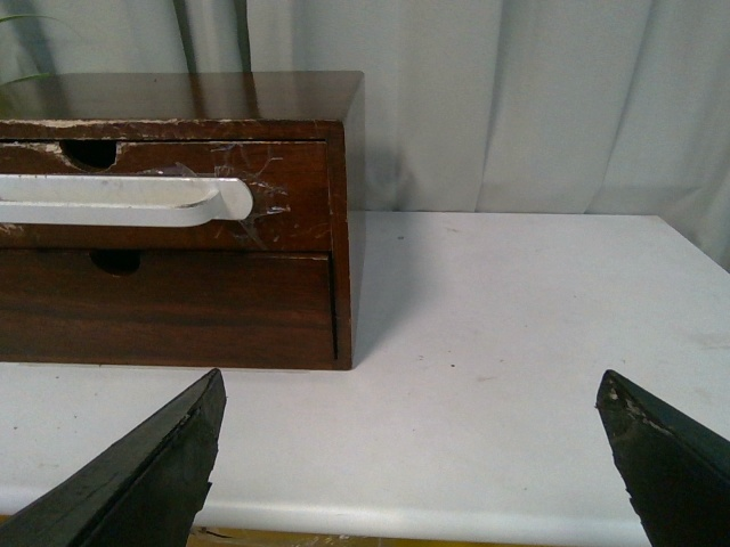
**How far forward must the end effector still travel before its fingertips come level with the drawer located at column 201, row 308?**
225 millimeters

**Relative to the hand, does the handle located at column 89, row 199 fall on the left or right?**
left

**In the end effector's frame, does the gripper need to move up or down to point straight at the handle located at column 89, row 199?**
down

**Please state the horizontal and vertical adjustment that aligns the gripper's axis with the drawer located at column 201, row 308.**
left by 140 millimeters / down by 132 millimeters

